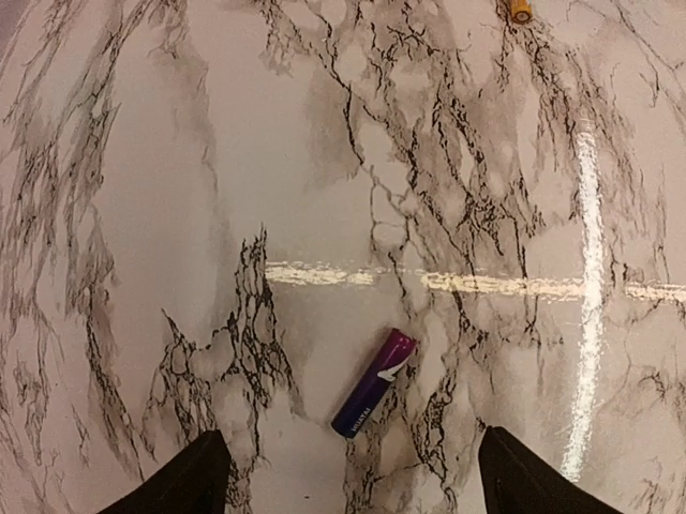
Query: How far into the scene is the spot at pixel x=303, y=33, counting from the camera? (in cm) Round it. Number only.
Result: 15
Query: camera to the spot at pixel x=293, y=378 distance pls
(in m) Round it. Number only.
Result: 0.13
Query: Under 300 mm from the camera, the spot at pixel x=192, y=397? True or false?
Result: true
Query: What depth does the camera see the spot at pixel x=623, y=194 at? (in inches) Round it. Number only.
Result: 5
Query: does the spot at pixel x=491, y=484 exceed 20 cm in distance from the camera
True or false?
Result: false
